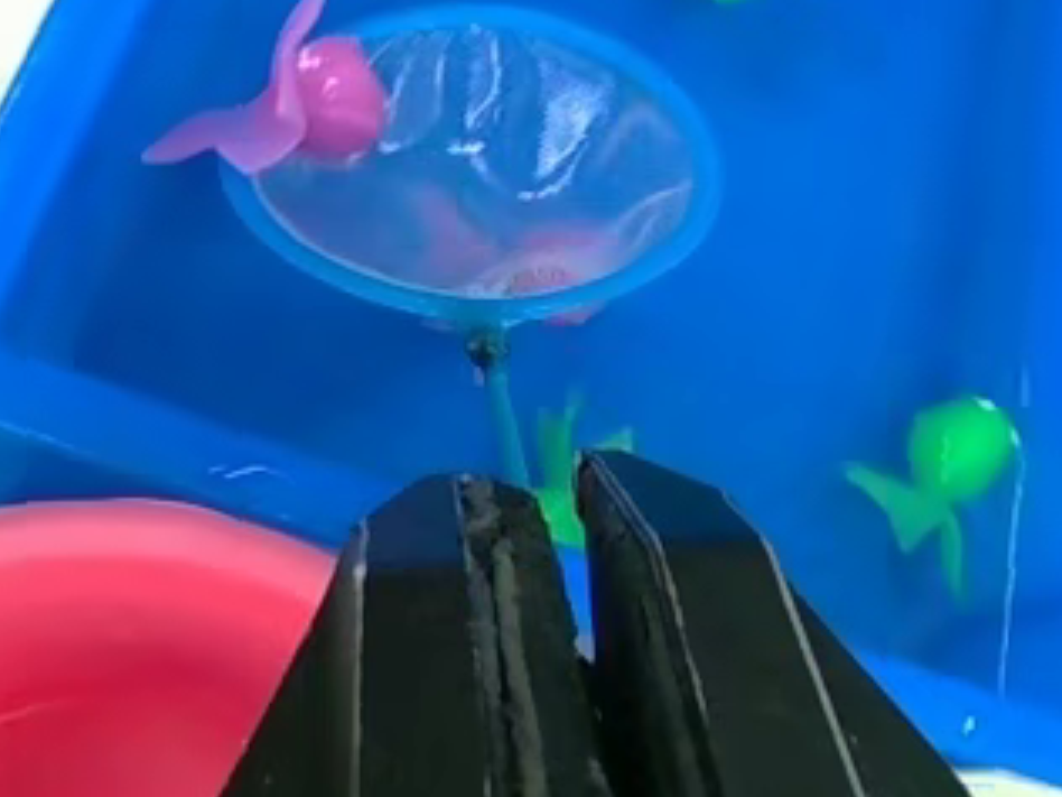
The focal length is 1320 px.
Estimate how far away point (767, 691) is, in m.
0.067
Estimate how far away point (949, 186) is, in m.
0.277
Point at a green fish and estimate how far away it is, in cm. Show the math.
Location: (962, 448)
Opposite edges: (895, 536), (1015, 444)
Span in the image = sqrt((1015 - 895)**2 + (536 - 444)**2) = 151 px
True span ~ 2.8 cm
Distance from the camera = focal length * true span / span in the image = 1320 * 2.8 / 151 = 24.5 cm
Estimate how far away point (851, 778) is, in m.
0.063
